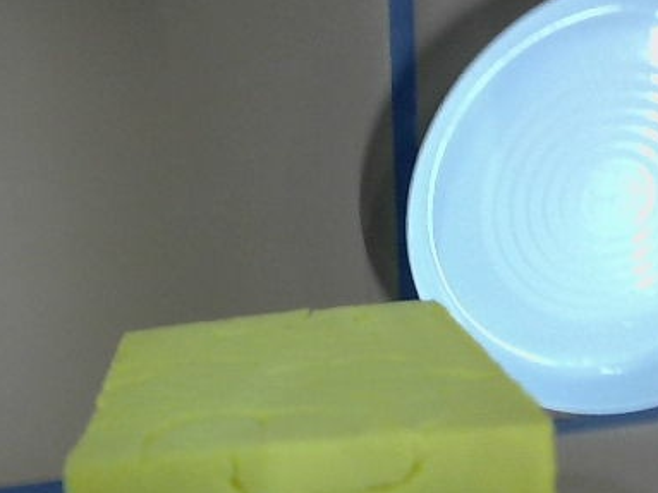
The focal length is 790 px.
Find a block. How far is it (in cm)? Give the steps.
Location: (303, 480)
Opposite edges: (66, 476), (554, 476)
Apparent size = 554 - 66 = 488 px
Actual size ~ 6.3 cm
Distance from the camera = focal length * actual size / apparent size = 790 * 6.3 / 488 = 10.2 cm
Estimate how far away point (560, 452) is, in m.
0.369
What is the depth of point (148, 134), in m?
0.313
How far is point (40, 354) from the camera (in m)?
0.338
